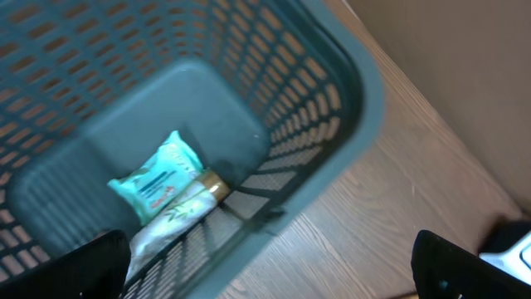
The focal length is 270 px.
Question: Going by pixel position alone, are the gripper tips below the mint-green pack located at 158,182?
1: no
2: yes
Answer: 2

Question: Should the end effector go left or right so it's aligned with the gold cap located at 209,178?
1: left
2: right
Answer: 1

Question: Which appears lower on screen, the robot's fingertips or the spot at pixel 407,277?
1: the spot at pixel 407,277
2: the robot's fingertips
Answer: 1

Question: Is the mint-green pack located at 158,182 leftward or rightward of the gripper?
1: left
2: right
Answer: 1

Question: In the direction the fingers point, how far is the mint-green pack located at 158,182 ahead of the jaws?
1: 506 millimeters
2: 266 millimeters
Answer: 2

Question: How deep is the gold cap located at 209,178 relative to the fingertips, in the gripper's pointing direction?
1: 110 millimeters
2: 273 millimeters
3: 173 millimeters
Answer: 2

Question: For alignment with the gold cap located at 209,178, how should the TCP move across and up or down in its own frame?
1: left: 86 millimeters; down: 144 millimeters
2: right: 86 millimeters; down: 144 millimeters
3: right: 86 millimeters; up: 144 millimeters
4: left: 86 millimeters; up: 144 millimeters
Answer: 1

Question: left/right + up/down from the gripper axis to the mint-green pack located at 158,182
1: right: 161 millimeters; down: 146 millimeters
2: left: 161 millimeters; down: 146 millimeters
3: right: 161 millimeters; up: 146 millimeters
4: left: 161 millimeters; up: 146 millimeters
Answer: 2

